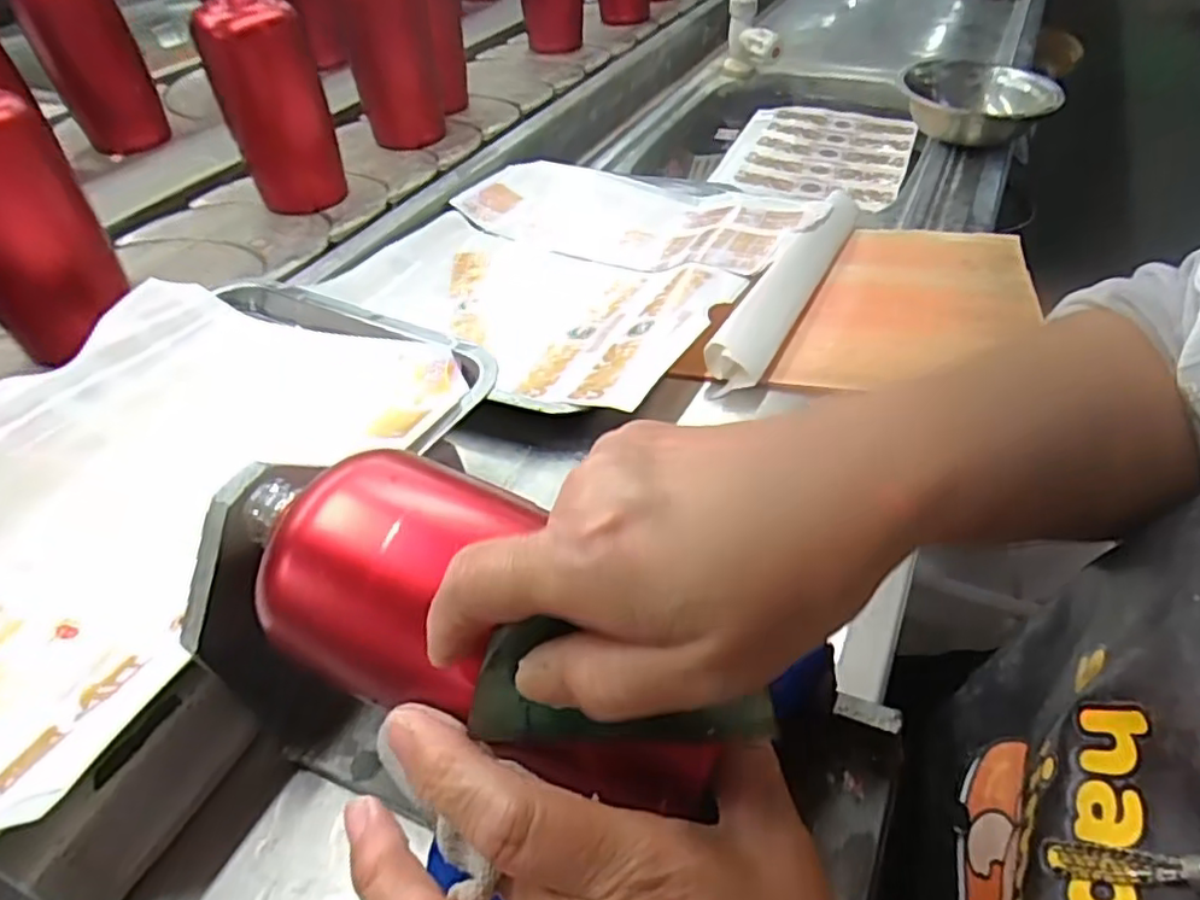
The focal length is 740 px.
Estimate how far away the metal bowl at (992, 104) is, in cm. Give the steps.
Edge pixels: (901, 77), (1064, 103)
Real size ≈ 18.2 cm
Size in the image = √((1064 − 901)² + (103 − 77)²) = 165 px
Depth = focal length × real size ÷ size in the image = 740 × 18.2 ÷ 165 = 81.6 cm
